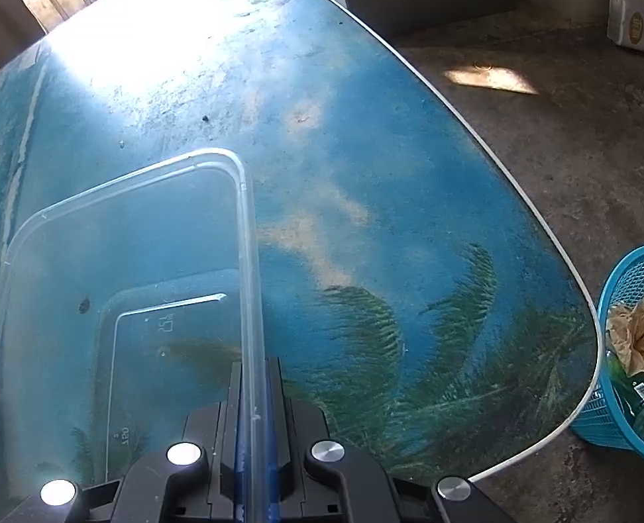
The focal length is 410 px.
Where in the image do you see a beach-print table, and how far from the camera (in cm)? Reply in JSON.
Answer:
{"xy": [322, 136], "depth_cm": 18.4}

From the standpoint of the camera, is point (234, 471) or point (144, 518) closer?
point (144, 518)

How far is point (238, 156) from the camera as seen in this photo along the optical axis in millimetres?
188

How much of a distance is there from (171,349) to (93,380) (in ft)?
0.134

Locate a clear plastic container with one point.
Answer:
(123, 262)

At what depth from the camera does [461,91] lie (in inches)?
32.55

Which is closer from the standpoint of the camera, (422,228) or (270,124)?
(422,228)

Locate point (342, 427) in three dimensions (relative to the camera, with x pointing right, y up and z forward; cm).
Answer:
(0.8, -5.3, 12.4)

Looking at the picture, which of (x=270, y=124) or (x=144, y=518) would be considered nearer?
(x=144, y=518)

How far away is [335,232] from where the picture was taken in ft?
0.520

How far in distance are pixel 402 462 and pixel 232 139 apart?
0.163 metres

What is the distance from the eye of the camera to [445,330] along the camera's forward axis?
134 millimetres

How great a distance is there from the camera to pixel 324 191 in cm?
16.9

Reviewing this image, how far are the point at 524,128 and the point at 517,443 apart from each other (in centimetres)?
80.9

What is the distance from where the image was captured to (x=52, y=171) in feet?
0.729

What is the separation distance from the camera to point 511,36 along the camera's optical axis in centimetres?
89.9

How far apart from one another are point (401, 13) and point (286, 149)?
95.5 cm

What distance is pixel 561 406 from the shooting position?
11.3 centimetres

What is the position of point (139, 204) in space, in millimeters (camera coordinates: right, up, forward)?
(-86, 28, 180)
